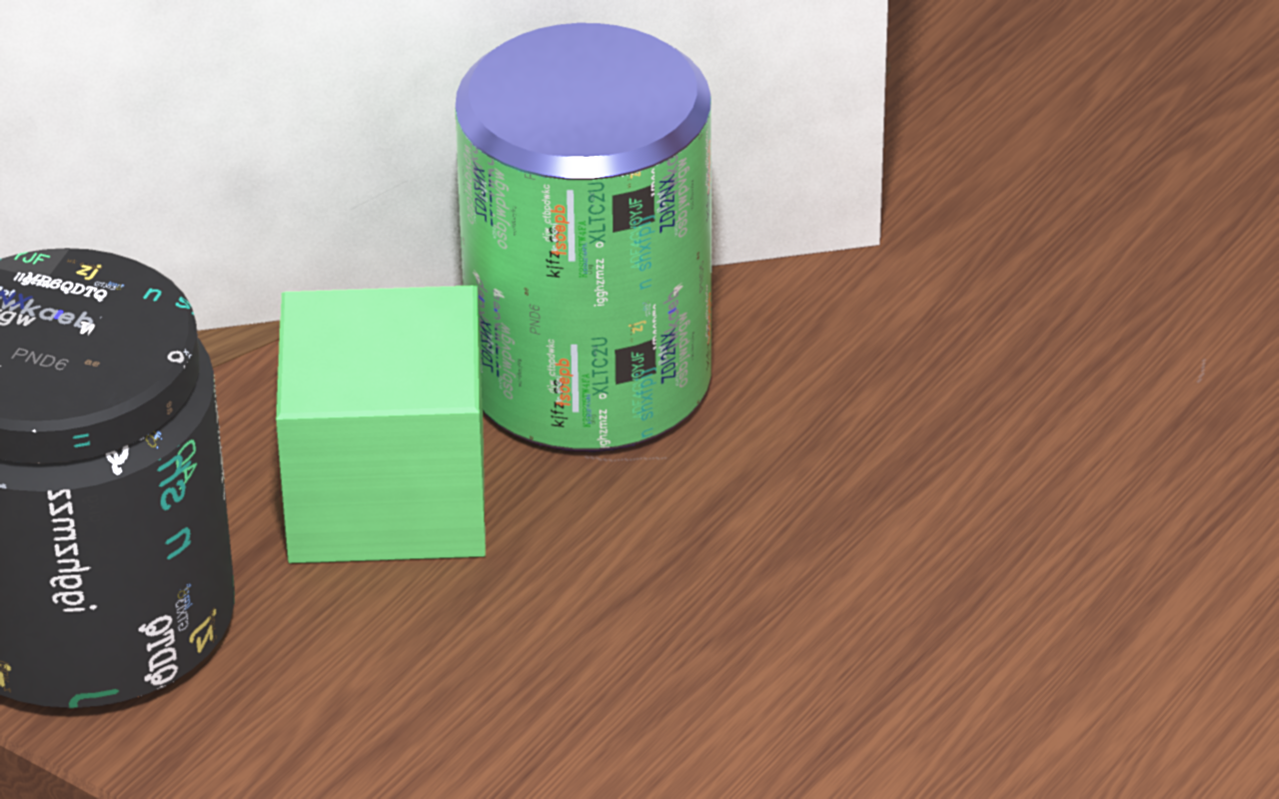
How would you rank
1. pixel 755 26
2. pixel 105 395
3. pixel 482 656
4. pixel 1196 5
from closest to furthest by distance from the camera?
pixel 105 395 → pixel 482 656 → pixel 755 26 → pixel 1196 5

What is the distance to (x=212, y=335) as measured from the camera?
52.06 inches

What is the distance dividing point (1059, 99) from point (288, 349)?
31.4 cm

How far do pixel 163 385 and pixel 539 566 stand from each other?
149 millimetres

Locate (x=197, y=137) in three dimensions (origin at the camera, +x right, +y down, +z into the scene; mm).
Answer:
(-132, -78, 1277)

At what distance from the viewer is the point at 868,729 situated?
118.8 centimetres

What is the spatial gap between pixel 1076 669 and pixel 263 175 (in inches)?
11.41

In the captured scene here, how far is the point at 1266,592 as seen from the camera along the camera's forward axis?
1.229 meters

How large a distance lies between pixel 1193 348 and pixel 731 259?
0.484 feet

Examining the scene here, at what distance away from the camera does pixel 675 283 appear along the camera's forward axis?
124.6cm

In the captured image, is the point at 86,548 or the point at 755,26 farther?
the point at 755,26

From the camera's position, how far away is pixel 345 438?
1.212 meters

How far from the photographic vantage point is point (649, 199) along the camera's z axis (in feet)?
4.000

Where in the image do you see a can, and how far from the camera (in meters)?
[588, 233], 1.220 meters

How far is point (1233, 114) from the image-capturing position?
140.5 cm

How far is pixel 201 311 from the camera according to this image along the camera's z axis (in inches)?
51.96

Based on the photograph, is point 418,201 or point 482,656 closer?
point 482,656

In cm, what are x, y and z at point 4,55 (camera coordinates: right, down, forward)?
(-18.5, -10.0, 124.6)
